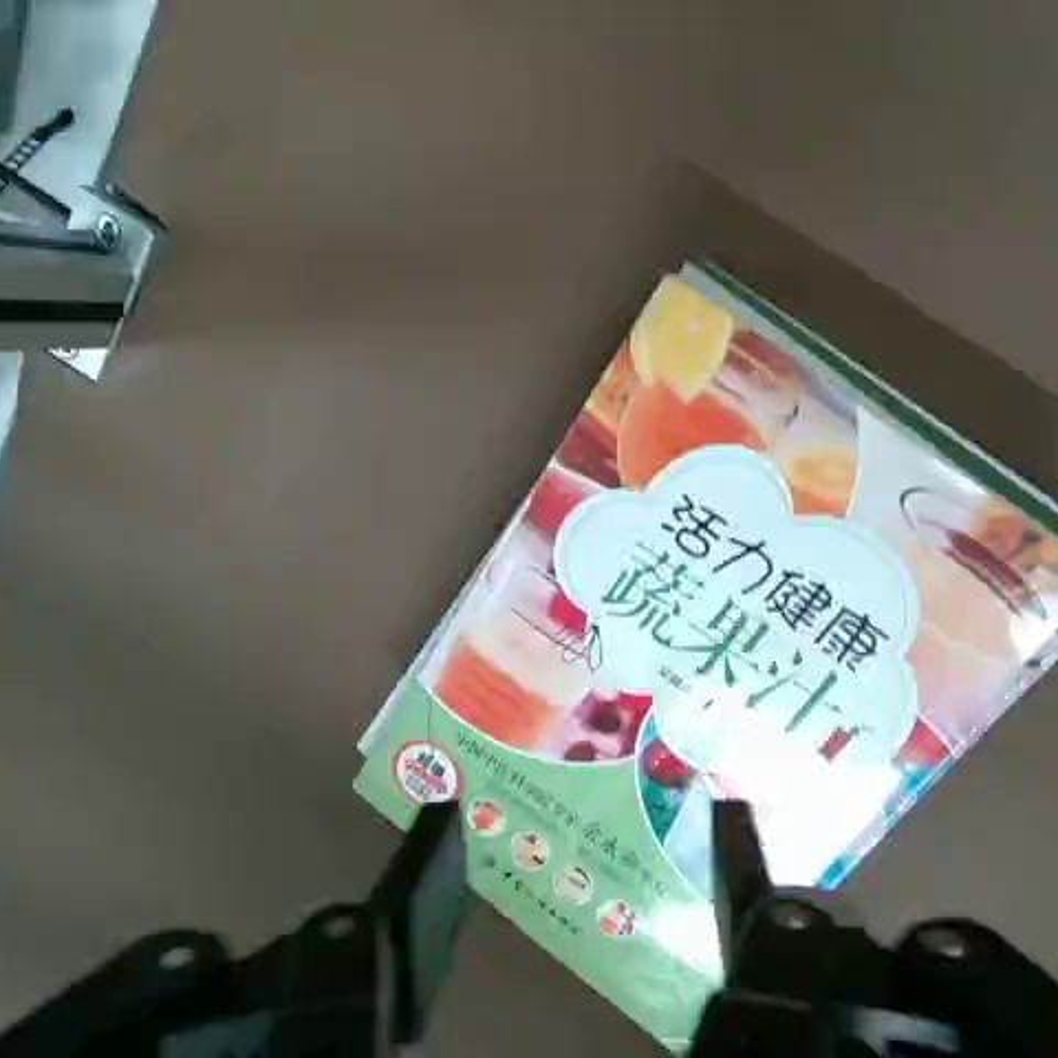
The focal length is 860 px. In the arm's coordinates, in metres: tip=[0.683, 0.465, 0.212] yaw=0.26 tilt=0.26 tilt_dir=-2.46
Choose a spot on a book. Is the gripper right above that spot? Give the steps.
Book: at (763, 589)
Going straight down, the gripper lands at: (718, 596)
Offset right in the picture ≈ 0.017 m
Offset up in the picture ≈ 0.004 m
Picture right, in the arm's axes = (cos(yaw), sin(yaw)) = (cos(0.26), sin(0.26)) = (0.966, 0.257)
Picture up, in the arm's axes = (-sin(yaw), cos(yaw)) = (-0.257, 0.966)
Move = offset right × picture right + offset up × picture up = 0.017 × (0.966, 0.257) + 0.004 × (-0.257, 0.966) = (0.015, 0.008) m
New position = tip + move = (0.683, 0.465) + (0.015, 0.008) = (0.698, 0.473) m
Length of the move = √(0.015² + 0.008²) = 0.017 m
Lined up (within 0.02 m)? 0.017 < 0.02, so yes
